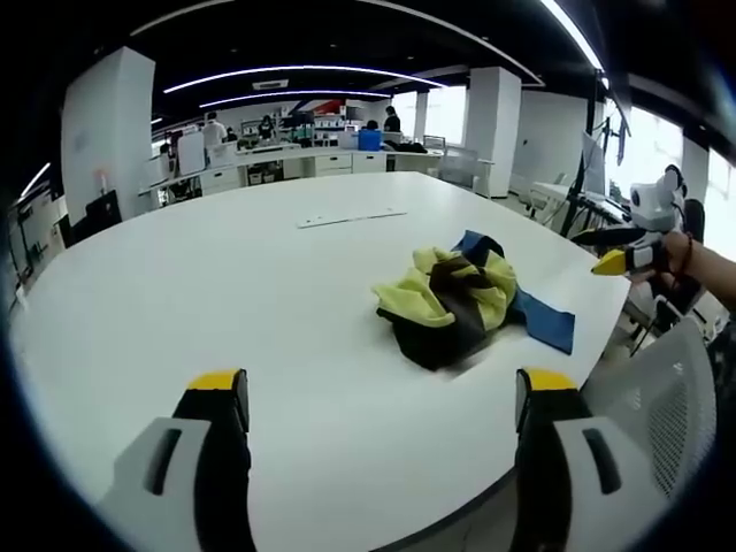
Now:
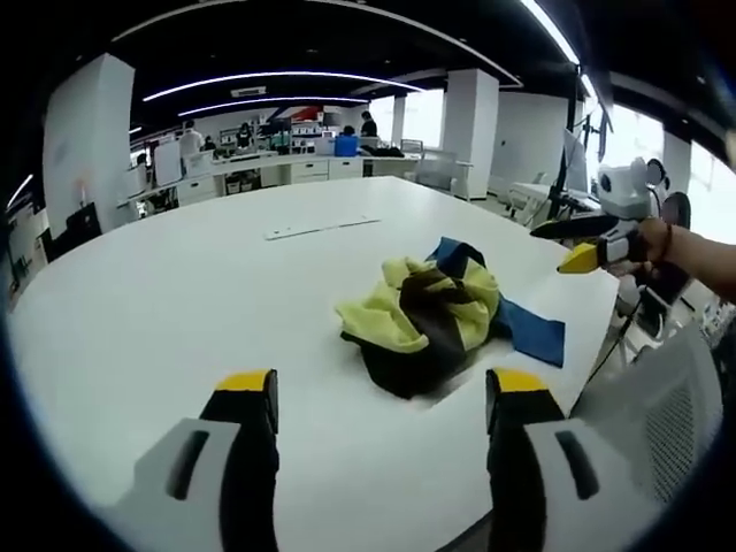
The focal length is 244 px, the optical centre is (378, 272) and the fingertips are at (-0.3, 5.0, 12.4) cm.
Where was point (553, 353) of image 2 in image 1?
[563, 341]
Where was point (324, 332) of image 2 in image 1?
[358, 312]
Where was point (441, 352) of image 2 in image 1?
[464, 329]
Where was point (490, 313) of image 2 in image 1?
[507, 299]
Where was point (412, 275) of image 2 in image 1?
[440, 262]
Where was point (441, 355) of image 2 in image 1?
[464, 332]
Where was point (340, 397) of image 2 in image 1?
[374, 368]
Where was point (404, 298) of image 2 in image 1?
[433, 281]
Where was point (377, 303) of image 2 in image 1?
[410, 284]
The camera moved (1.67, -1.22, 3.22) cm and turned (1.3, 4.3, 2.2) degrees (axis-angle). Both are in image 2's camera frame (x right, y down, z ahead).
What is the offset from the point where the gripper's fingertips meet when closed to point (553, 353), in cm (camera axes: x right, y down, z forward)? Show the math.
Match in image 1: (563, 341)
Lens distortion: too large to triangulate
Depth by eye ≈ 24.2 cm
Right of the camera ≈ 22.6 cm
Down from the camera ≈ 10.5 cm
Offset = (right, down, depth) - fingertips = (22.6, 10.5, 24.2) - (-0.3, 5.0, 12.4) = (22.9, 5.5, 11.8) cm
Between the fingers? no
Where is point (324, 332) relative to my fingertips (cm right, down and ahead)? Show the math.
Match in image 1: (358, 312)
Lens distortion: too large to triangulate
Depth by eye ≈ 28.0 cm
Right of the camera ≈ -6.5 cm
Down from the camera ≈ 7.3 cm
Offset = (right, down, depth) - fingertips = (-6.5, 7.3, 28.0) - (-0.3, 5.0, 12.4) = (-6.2, 2.3, 15.6) cm
Between the fingers? no
